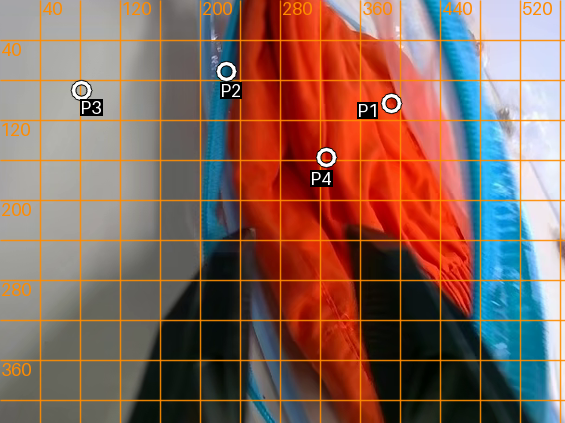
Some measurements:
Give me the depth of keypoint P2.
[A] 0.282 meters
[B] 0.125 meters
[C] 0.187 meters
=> B
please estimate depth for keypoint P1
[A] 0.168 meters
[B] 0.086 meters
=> A
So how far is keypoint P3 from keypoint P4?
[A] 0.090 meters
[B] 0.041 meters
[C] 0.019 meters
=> A
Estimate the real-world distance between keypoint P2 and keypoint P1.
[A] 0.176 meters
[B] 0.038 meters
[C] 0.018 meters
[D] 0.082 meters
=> D
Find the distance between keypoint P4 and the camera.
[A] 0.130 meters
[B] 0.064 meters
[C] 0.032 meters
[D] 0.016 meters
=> A
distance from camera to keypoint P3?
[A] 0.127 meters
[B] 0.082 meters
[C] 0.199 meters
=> A
